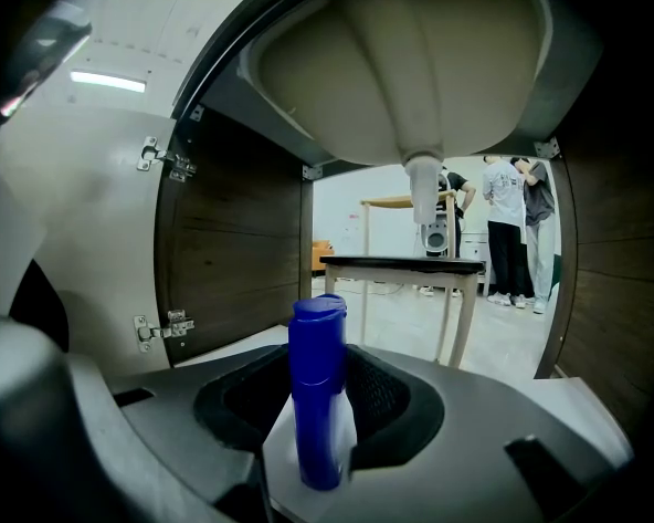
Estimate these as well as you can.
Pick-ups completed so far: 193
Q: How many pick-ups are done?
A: 193 pick-ups
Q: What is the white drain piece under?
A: The sink basin
Q: Give the depth of the table at pixel (404, 267) relative to the camera. Report lengths in centimetres.
A: It's 31.5 cm away.
Q: How far away from the viewer does the point at (262, 316) sit? Report lengths in centimetres.
A: 38.6 cm from the camera.
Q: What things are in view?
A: A blue bottle, the underside of a sink basin, an open cabinet door with metal hinges, wooden furniture, and several people in the background.
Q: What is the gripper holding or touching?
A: A blue bottle
Q: what is distance between the point at (390, 248) and the table at pixel (404, 267)
Report lengths in centimetres.
A: About 245.1 cm, straight-line.
